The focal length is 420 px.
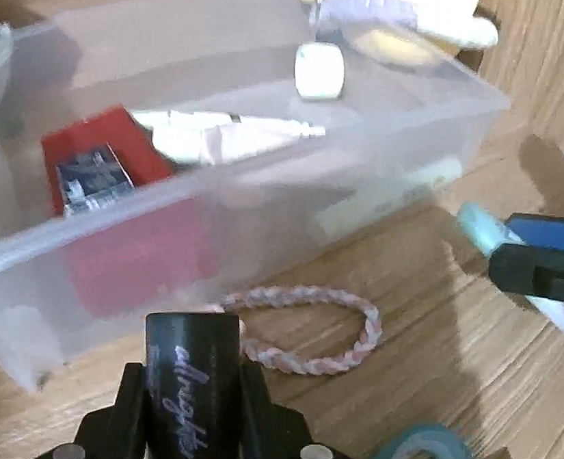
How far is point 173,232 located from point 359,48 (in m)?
0.219

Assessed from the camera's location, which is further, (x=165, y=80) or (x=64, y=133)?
(x=165, y=80)

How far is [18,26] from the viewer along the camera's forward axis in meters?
0.253

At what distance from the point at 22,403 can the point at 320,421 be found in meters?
0.115

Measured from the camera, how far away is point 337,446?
0.460ft

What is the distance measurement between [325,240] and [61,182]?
11.9 centimetres

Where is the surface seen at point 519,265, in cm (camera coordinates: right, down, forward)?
(9.1, 1.1, 14.1)

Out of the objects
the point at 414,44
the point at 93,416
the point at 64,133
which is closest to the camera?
the point at 93,416

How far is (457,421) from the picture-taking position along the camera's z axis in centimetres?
15.4

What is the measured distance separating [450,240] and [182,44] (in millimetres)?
196

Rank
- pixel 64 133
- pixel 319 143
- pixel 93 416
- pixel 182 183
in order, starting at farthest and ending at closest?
pixel 64 133
pixel 319 143
pixel 182 183
pixel 93 416

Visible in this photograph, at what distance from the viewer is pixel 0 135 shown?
7.95 inches

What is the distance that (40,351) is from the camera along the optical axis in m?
0.122

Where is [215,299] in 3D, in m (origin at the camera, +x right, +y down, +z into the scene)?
(-0.028, 0.029, 0.173)

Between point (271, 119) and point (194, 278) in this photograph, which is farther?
point (271, 119)

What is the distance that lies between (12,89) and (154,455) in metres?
0.206

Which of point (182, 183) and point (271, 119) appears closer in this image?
point (182, 183)

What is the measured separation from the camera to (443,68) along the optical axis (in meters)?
0.224

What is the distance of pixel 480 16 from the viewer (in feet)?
1.079

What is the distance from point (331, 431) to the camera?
5.66 inches

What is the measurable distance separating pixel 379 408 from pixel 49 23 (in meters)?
0.244

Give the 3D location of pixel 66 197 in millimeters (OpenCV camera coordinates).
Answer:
(-84, -14, 150)

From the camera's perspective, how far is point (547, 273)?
0.131m
